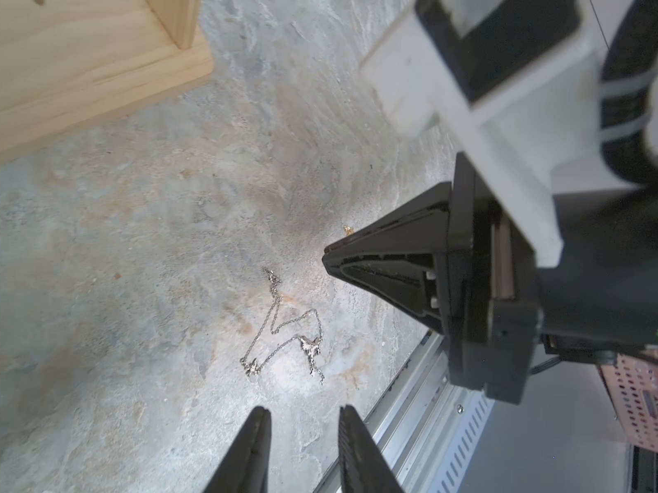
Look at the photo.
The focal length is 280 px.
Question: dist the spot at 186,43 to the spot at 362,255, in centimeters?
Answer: About 21.0 cm apart.

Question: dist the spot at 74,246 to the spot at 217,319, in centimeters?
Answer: About 9.8 cm apart.

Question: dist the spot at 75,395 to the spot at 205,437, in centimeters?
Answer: About 8.1 cm apart.

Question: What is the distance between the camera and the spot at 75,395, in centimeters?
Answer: Its depth is about 14.2 cm.

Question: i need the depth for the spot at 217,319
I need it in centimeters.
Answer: It's roughly 19.7 cm from the lens.

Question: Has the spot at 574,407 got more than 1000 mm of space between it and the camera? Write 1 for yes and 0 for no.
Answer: 0

